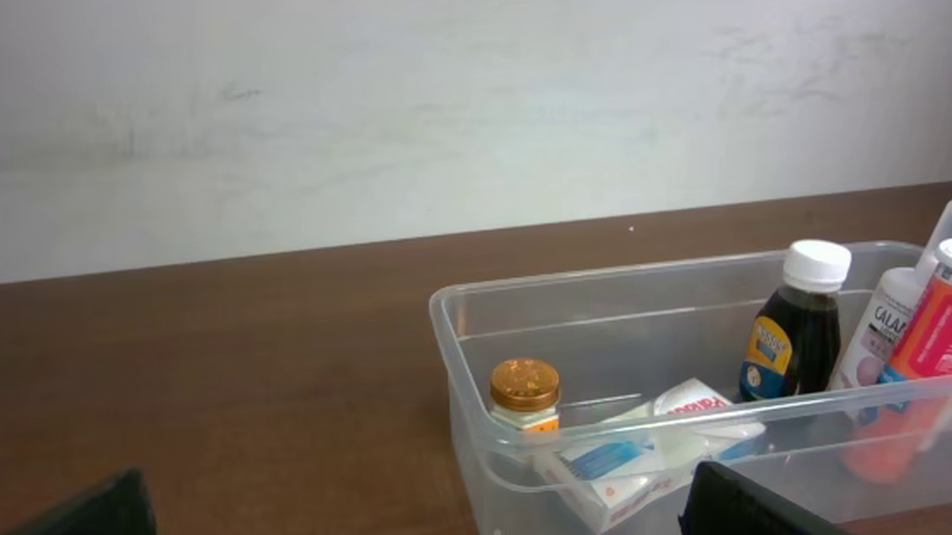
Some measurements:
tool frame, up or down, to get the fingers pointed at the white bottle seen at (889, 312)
down

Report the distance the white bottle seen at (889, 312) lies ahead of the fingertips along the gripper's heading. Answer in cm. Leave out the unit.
21.3

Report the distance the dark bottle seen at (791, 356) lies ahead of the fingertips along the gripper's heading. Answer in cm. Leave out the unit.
20.7

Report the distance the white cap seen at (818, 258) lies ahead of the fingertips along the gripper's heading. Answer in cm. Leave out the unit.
21.6

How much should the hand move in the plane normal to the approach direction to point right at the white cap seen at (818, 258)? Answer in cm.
22.1 to the right and 4.2 down

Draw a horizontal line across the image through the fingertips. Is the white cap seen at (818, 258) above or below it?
above

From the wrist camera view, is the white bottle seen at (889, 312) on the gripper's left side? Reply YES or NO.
NO

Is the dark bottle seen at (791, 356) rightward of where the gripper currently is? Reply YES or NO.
YES

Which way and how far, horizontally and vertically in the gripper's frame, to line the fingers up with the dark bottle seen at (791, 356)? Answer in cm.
21.7 to the right and 10.2 down

